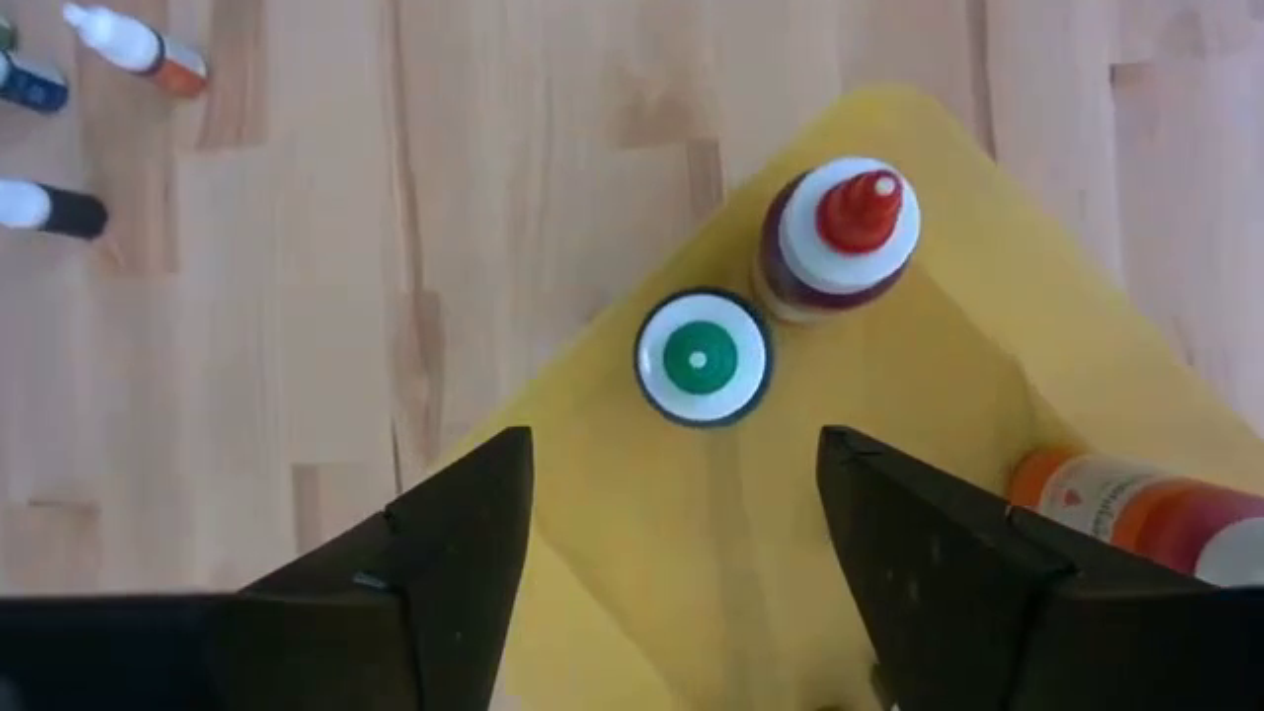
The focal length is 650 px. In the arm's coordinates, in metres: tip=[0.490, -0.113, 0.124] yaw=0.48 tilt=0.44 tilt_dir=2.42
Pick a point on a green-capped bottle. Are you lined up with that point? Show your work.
Green-capped bottle: at (702, 360)
Where the gripper would land: (701, 444)
Offset right in the picture: about 0.001 m
Offset up in the picture: about 0.019 m
Picture right, in the arm's axes = (cos(yaw), sin(yaw)) = (cos(0.48), sin(0.48)) = (0.887, 0.462)
Picture up, in the arm's axes = (-sin(yaw), cos(yaw)) = (-0.462, 0.887)
Move = offset right * picture right + offset up * picture up = 0.001 * (0.887, 0.462) + 0.019 * (-0.462, 0.887) = (-0.008, 0.017) m
New position = tip + move = (0.490, -0.113) + (-0.008, 0.017) = (0.482, -0.096) m
Distance to move = sqrt((-0.008)^2 + 0.017^2) = 0.019 m
Lined up (within 0.02 m)? 0.019 < 0.02, so yes
